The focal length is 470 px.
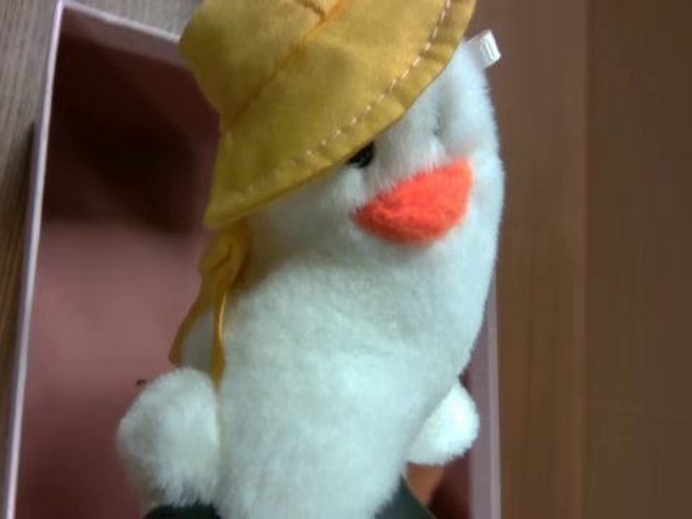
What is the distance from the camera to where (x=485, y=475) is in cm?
21.8

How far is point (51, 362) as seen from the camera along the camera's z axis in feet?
0.60

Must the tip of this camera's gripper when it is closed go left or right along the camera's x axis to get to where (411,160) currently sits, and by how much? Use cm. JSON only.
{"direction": "right", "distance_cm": 1.9}

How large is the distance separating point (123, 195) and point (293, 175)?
17.2 cm

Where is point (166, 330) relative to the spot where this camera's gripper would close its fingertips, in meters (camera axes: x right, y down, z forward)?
(-0.077, 0.000, 0.123)

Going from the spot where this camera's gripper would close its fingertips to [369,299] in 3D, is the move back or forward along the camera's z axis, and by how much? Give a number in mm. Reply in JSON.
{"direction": "back", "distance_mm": 26}

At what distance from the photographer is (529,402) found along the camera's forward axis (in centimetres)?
40.4

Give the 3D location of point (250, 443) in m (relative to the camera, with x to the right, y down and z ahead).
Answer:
(-0.013, 0.024, 0.061)

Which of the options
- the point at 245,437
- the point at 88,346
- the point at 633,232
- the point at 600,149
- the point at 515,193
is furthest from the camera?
the point at 600,149

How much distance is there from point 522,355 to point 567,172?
0.19 meters

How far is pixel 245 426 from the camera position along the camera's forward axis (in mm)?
62

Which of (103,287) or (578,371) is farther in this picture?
(578,371)

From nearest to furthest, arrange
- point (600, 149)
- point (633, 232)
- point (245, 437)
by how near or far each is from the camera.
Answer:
point (245, 437), point (633, 232), point (600, 149)

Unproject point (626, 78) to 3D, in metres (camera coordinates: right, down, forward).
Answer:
(0.272, -0.177, 0.480)

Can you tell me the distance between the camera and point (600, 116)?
1.620 ft

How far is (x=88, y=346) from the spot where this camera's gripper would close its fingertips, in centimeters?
14.4

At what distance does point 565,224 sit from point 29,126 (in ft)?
1.46

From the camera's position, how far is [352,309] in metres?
0.07

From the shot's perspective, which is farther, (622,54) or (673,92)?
(622,54)

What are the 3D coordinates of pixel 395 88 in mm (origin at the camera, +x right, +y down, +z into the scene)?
(7, -24, 67)

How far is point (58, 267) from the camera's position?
7.55 inches

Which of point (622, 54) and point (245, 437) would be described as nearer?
point (245, 437)

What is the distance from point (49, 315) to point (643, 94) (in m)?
0.52

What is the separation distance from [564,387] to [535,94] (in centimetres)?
27.1

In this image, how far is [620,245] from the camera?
456mm

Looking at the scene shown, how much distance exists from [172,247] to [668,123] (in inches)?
17.63

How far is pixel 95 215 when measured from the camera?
7.94 inches
